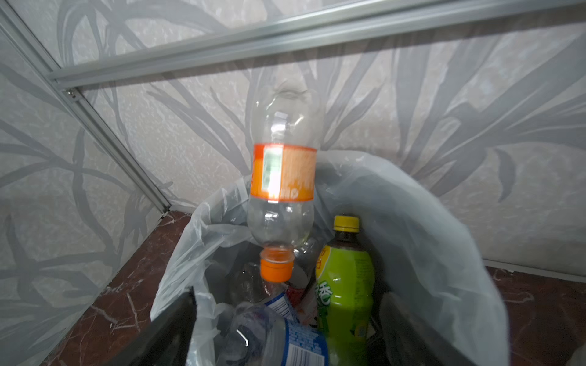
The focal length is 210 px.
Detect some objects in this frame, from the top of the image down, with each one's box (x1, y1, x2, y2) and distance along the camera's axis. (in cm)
white trash bag: [150, 151, 509, 366]; 15.6 cm
green plastic bottle: [315, 216, 374, 366]; 22.6 cm
clear plastic bottle: [216, 304, 329, 366]; 16.9 cm

